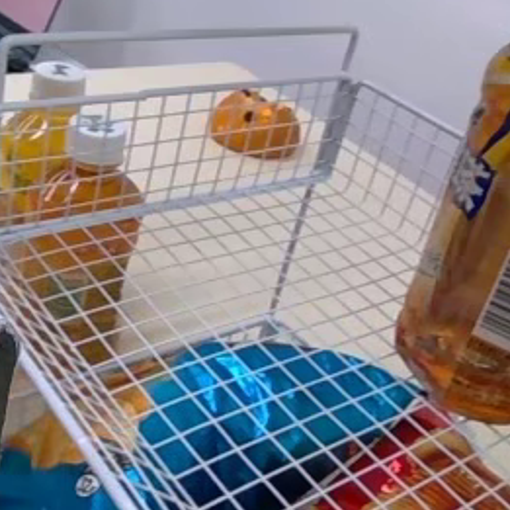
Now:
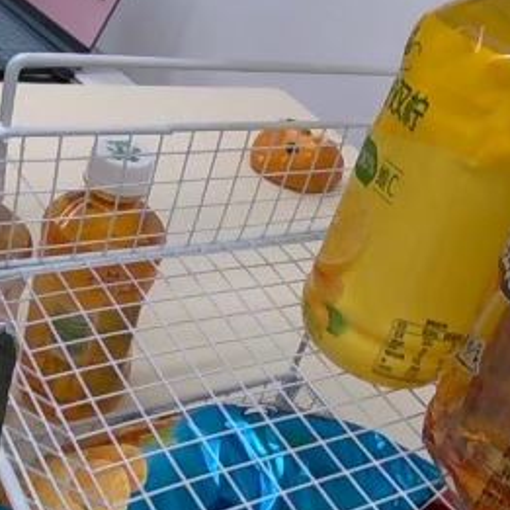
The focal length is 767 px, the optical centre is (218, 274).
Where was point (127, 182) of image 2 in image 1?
[108, 149]
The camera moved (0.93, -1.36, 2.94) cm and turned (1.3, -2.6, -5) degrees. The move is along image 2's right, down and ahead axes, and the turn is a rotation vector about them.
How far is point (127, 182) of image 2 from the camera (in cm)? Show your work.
Match in image 1: (108, 149)
Lens distortion: small
With the camera's turn undone = (108, 149) rotated by (-1.3, 2.6, 5) degrees = (154, 160)
Disparity in x = 154 - 127 = 27 px
Pixels from centre = 154 - 218 = -64 px
Depth = (focal length * move right - pixels from centre * move ahead) / disparity = (767 * 0.93 - (-64) * 2.94) / 27 = (713.31 - (-188.16)) / 27 = 901.47 / 27 = 33.4 cm
